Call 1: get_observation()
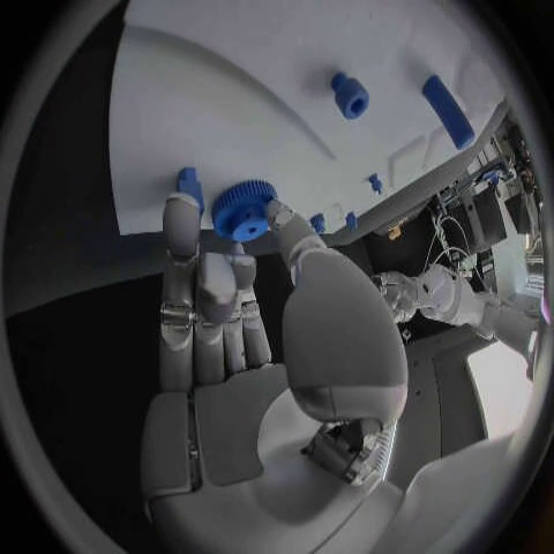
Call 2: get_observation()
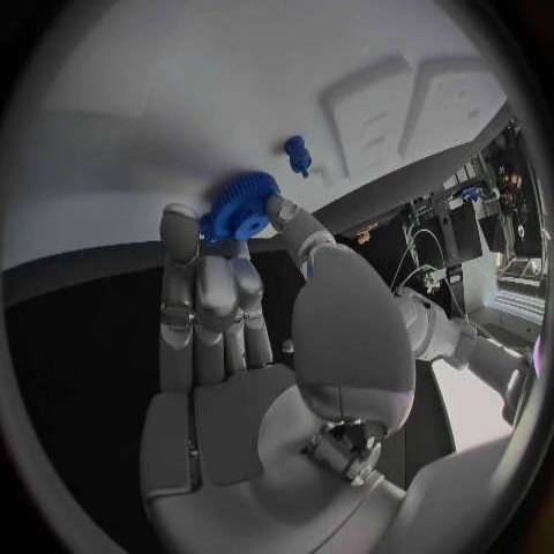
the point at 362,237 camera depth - 167.8 cm
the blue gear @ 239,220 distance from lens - 11.1 cm
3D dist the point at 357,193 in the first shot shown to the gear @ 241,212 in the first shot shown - 17.5 cm
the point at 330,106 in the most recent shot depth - 6.0 cm
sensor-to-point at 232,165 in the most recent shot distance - 8.8 cm
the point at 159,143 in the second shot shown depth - 5.1 cm
